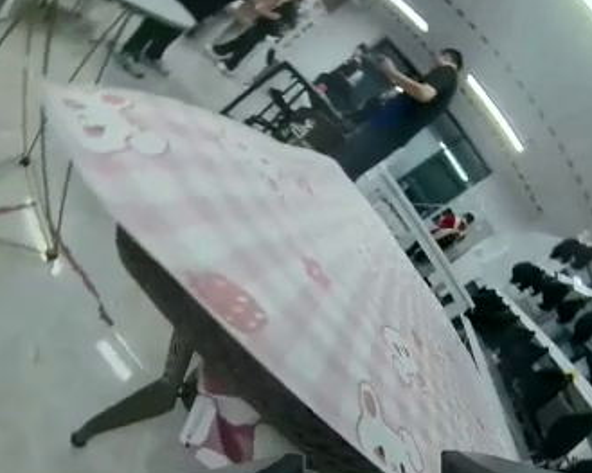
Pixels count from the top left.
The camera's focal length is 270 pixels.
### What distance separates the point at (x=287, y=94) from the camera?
Approximately 286.5 centimetres.

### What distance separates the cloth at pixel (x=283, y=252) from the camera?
Approximately 20.4 centimetres.

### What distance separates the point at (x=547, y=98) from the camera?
Approximately 227.9 centimetres.

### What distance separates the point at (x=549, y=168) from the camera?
Approximately 296.5 centimetres.

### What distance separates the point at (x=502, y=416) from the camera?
Approximately 77.3 centimetres.

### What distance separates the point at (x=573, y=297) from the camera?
Approximately 104.5 centimetres.

